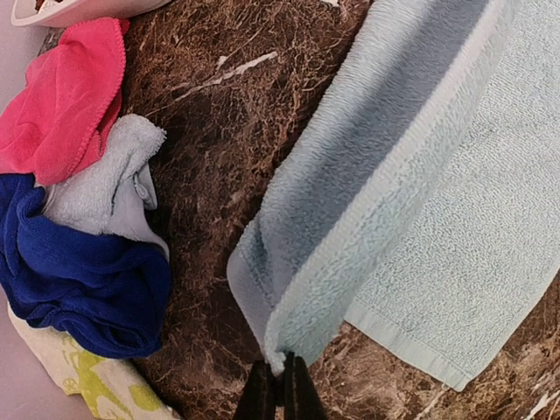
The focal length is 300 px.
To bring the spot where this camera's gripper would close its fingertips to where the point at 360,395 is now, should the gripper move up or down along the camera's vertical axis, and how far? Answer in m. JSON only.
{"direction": "down", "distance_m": 0.068}

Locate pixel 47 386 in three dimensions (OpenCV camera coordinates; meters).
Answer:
(-0.279, 0.217, 0.254)

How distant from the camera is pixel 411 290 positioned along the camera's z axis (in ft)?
0.50

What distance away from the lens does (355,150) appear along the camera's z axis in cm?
15.2

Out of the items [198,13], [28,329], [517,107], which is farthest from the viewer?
[28,329]

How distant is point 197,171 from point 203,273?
72 millimetres

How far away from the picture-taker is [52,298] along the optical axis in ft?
0.62

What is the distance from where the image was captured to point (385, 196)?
0.11 metres

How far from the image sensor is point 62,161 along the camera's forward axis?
0.535ft

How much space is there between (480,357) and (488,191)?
0.10 m

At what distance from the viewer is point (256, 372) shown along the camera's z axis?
0.08 metres

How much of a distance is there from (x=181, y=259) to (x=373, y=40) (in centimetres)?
19.3

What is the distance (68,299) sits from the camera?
0.19m

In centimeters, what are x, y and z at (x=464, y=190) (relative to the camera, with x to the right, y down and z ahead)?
(10.4, -1.1, 14.0)

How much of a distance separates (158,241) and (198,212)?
36 mm

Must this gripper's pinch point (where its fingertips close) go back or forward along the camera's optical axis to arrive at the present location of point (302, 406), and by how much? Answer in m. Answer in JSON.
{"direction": "back", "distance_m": 0.030}

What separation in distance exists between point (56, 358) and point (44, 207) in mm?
195

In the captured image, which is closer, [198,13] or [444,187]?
[444,187]

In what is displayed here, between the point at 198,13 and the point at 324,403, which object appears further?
the point at 198,13

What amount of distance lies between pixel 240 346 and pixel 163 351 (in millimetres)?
78

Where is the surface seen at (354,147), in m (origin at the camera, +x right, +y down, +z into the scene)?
(0.043, -0.034, 0.152)

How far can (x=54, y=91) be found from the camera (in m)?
0.18

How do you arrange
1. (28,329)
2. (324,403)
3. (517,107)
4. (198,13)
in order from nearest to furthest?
1. (517,107)
2. (324,403)
3. (198,13)
4. (28,329)

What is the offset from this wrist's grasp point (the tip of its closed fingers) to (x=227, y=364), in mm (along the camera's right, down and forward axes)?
(-35, 59, 108)

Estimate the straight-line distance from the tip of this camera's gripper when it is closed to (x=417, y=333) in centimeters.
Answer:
10.4

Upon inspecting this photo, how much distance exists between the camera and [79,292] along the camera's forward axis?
0.20 m

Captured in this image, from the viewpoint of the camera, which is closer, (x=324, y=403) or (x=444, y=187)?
(x=444, y=187)
